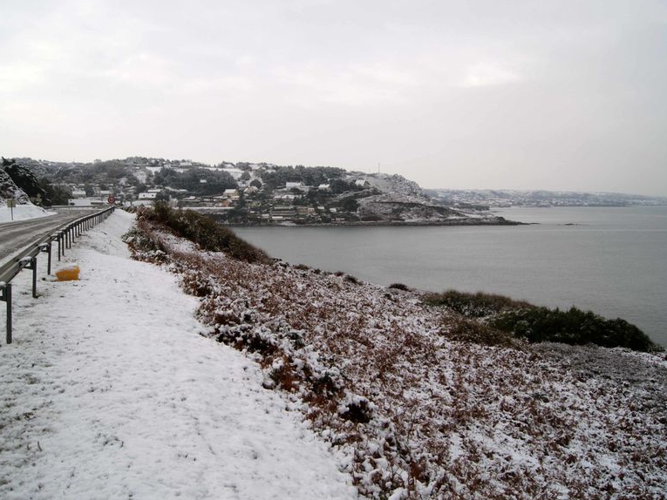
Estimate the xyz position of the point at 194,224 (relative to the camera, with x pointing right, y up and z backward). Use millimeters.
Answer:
(-9898, 1810, -32469)

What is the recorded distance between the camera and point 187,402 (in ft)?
20.8

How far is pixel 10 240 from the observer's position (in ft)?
51.6

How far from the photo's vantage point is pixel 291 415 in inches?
285

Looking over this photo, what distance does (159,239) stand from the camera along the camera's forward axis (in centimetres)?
2490

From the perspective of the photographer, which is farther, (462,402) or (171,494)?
(462,402)

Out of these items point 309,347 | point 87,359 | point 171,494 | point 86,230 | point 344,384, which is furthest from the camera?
point 86,230

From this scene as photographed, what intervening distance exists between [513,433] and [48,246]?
11233mm

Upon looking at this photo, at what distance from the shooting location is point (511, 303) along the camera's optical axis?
2665cm

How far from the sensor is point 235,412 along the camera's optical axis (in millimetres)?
6623

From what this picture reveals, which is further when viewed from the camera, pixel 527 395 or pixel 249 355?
pixel 527 395

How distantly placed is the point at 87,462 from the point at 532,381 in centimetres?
1153

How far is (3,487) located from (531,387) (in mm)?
11795

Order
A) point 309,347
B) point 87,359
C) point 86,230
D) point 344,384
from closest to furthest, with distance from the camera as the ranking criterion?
point 87,359, point 344,384, point 309,347, point 86,230

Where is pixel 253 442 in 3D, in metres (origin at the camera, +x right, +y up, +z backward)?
(-1.05, -2.49, -5.98)

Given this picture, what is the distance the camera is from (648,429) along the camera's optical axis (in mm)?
10702

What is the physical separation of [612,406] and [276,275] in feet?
50.3

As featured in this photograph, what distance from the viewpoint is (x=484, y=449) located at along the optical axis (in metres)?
8.62

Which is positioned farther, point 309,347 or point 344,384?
point 309,347

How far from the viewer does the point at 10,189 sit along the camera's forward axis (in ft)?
119

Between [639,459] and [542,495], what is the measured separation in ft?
10.2

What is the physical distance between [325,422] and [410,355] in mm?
6795

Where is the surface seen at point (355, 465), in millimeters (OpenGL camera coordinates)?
(274, -2848, -6189)
